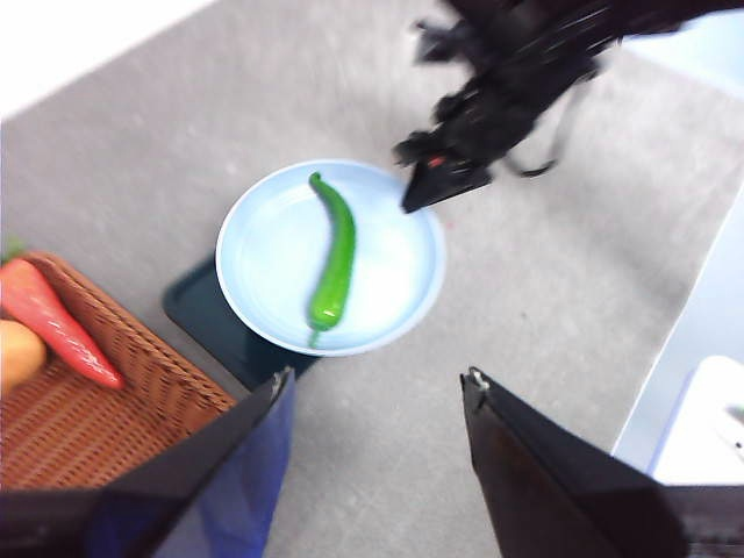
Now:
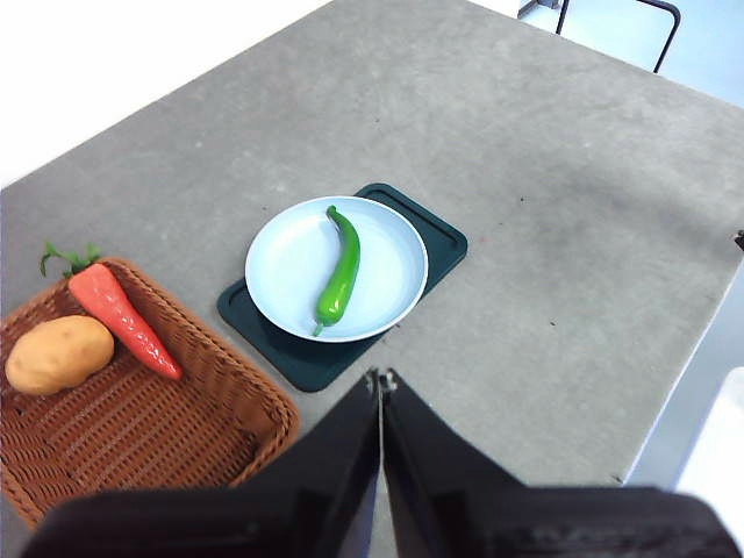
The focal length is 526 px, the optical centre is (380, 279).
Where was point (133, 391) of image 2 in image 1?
[67, 402]
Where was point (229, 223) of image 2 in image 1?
[174, 209]
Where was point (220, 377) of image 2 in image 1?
[165, 386]
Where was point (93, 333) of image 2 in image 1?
[18, 339]
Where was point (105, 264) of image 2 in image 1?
[29, 260]
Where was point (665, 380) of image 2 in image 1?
[638, 373]
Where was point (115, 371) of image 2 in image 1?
[46, 380]
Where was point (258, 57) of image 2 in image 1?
[204, 21]
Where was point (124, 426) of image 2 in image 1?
[59, 442]
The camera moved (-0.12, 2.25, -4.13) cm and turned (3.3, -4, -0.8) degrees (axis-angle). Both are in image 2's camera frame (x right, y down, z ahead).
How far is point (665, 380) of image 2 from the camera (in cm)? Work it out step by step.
In image 1: (638, 373)
Lens distortion: small
Corrected for the turn = (638, 373) rotated by (-3.3, 4, 0.8) degrees = (687, 413)
Disparity in y = 413 - 380 = 33 px
Pixels from centre = 413 - 279 = 134 px
Depth = (focal length · move down - pixels from centre · move ahead) / disparity = (526 · 2.25 - 134 · (-4.13)) / 33 = (1183.5 - (-553.42)) / 33 = 1736.92 / 33 = 52.6 cm
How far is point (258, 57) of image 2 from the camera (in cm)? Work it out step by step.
In image 1: (204, 21)
Lens distortion: small
Corrected for the turn = (204, 21) rotated by (-3.3, 4, 0.8) degrees = (251, 60)
Disparity in x = 251 - 258 = -7 px, too small to triangulate
Estimated depth ≈ 85.8 cm
